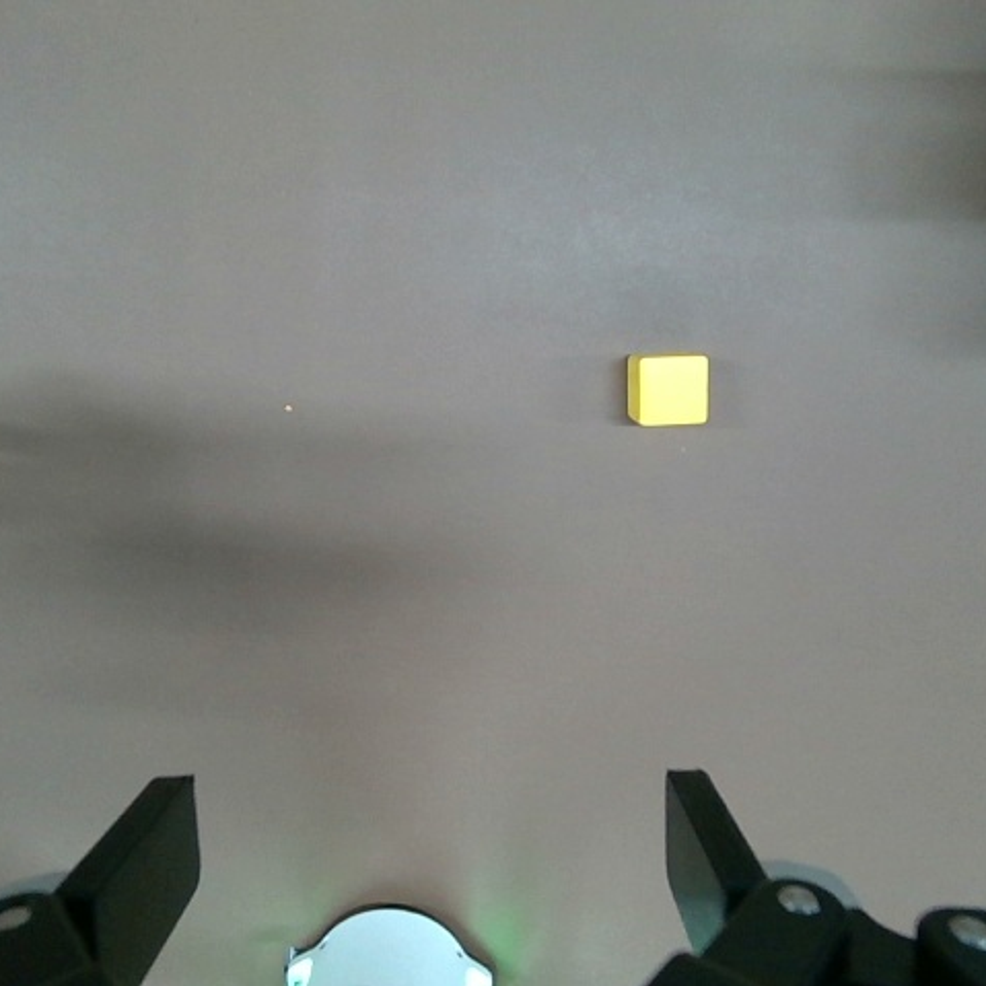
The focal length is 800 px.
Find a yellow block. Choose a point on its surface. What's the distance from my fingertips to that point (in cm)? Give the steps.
Where the fingertips would meet: pixel (432, 787), depth ≈ 16.4 cm
Yellow block: pixel (665, 381), depth ≈ 57.7 cm
Forward = object depth − fingertip depth = 57.7 − 16.4 = 41.3 cm
Right of the fingertips ≈ 14.2 cm
Down from the fingertips ≈ -14.3 cm
Distance = √(forward² + right² + down²) = √(41.3² + 14.2² + (-14.3)²) = 46.0 cm
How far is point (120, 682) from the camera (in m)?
0.68
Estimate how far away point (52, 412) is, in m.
0.63
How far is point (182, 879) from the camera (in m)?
0.14
